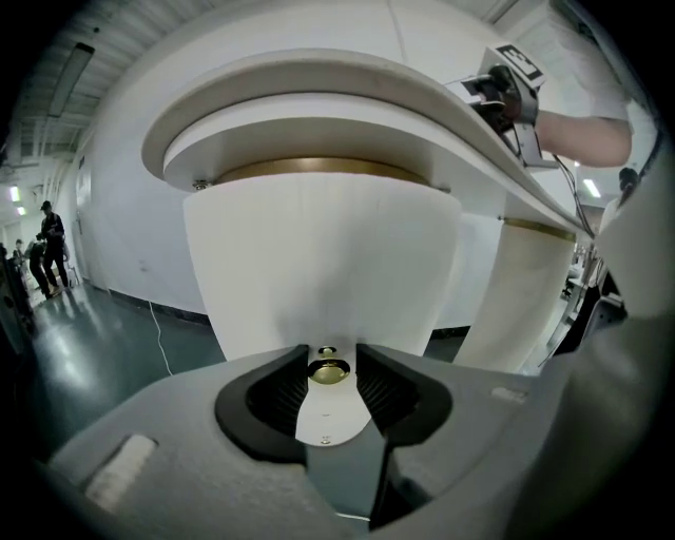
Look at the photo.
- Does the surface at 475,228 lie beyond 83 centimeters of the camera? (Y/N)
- N
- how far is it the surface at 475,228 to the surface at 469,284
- 28.6 centimeters
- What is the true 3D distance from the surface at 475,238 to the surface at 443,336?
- 61.0 centimeters
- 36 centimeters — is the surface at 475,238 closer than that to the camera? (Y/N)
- N
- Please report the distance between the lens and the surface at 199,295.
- 78.0 centimeters
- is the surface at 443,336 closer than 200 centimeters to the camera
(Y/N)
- Y
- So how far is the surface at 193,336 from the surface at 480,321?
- 152.8 centimeters
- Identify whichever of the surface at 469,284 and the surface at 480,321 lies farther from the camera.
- The surface at 469,284
